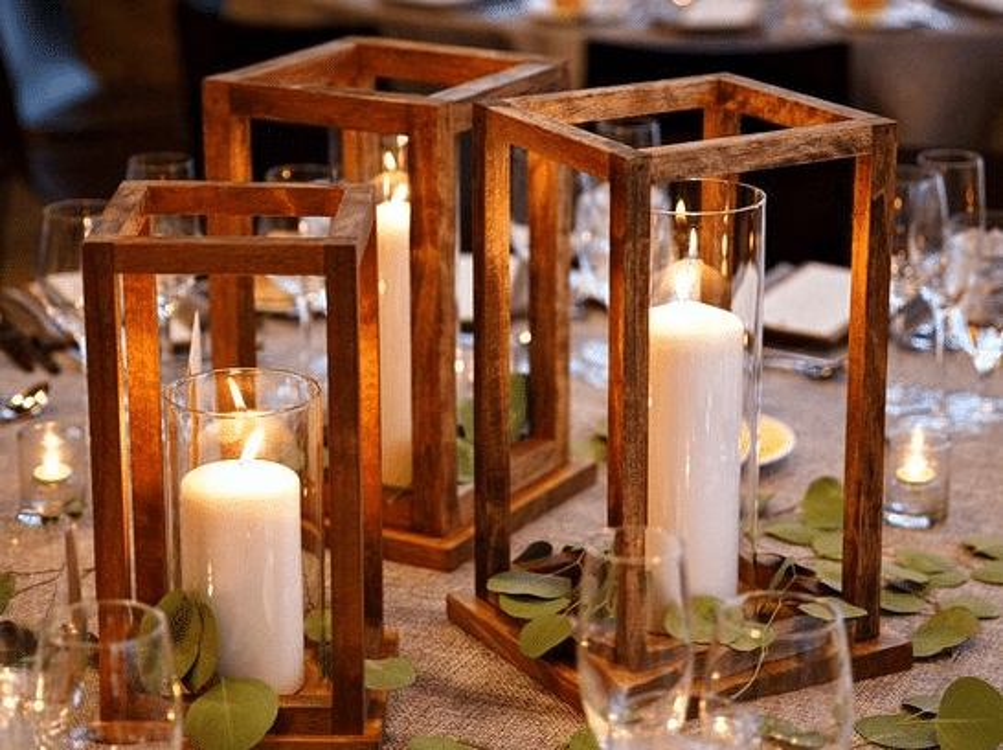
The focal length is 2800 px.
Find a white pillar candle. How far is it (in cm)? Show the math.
Pixel: (697, 436)
Opposite edges: (689, 300), (704, 590)
Span in the image = sqrt((704 - 689)**2 + (590 - 300)**2) = 290 px
Real span ~ 21.0 cm
Distance = focal length * real span / span in the image = 2800 * 21.0 / 290 = 202.8 cm
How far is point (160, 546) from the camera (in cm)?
199.1
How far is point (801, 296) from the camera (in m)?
2.857
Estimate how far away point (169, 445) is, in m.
1.946
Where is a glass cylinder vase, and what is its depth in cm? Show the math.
Pixel: (704, 370)
Opposite edges: (704, 590), (708, 179)
Span in the image = sqrt((708 - 704)**2 + (590 - 179)**2) = 411 px
Real span ~ 29.7 cm
Distance = focal length * real span / span in the image = 2800 * 29.7 / 411 = 202.3 cm
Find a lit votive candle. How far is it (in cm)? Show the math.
Pixel: (50, 471)
Opposite edges: (43, 522), (56, 421)
Span in the image = sqrt((56 - 43)**2 + (522 - 421)**2) = 102 px
Real span ~ 8.5 cm
Distance = focal length * real span / span in the image = 2800 * 8.5 / 102 = 233.3 cm
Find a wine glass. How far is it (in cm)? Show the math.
Pixel: (304, 228)
Opposite edges: (296, 164), (309, 374)
Span in the image = sqrt((309 - 296)**2 + (374 - 164)**2) = 210 px
Real span ~ 19.3 cm
Distance = focal length * real span / span in the image = 2800 * 19.3 / 210 = 257.3 cm
